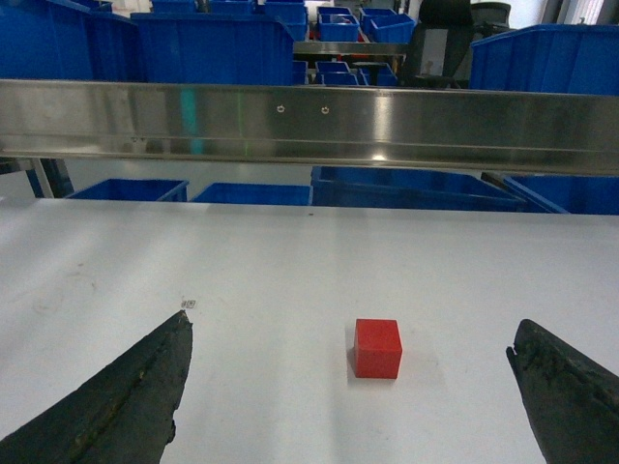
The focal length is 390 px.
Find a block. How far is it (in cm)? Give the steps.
Location: (378, 347)
Endpoints: (377, 319), (377, 378)
Span in the image = 378 - 319 = 59 px
True span ≈ 4.9 cm
Depth = focal length · true span / span in the image = 390 · 4.9 / 59 = 32.4 cm
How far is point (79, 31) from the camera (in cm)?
83.5
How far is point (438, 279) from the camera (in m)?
0.459
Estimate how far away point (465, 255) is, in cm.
50.6
